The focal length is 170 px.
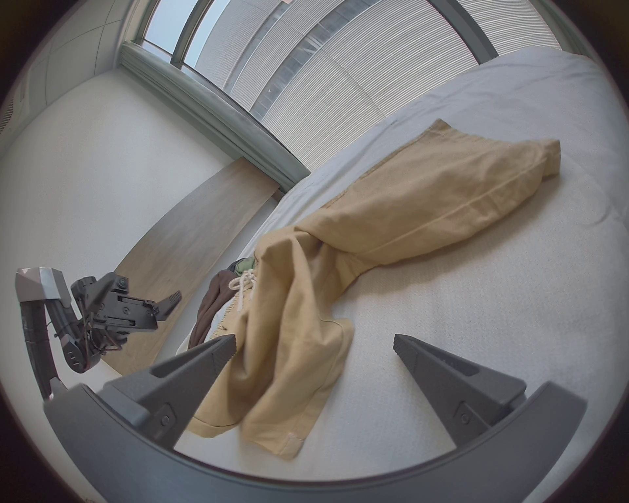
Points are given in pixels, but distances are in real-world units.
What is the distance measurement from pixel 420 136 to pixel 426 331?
29.9 cm

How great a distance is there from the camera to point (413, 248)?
110mm

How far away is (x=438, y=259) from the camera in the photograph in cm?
10.2

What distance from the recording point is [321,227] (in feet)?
0.449

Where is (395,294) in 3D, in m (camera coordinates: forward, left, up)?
(0.114, -0.060, -0.031)

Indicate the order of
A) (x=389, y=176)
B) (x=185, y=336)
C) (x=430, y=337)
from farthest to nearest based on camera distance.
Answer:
(x=185, y=336) > (x=389, y=176) > (x=430, y=337)

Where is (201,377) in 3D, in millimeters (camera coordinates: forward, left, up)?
(55, 49, -55)

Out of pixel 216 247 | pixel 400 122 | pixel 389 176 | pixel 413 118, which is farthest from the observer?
pixel 216 247

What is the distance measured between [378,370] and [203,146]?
5.093 feet

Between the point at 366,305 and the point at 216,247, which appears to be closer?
the point at 366,305

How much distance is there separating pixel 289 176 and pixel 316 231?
1186 millimetres

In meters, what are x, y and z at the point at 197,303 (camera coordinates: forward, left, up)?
(0.721, 0.577, -0.255)

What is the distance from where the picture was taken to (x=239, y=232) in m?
1.003

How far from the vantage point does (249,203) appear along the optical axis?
1081 millimetres

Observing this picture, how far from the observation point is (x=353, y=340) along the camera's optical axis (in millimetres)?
114

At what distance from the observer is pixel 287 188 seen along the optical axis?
1.270 metres

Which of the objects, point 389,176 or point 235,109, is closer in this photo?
point 389,176

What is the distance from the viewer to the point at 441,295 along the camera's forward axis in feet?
0.286

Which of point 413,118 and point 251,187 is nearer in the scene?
point 413,118

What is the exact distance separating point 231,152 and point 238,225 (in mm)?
653

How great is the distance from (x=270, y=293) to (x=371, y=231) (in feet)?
0.295

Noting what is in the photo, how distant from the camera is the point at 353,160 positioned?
0.452 meters

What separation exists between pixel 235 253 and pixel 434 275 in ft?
3.295
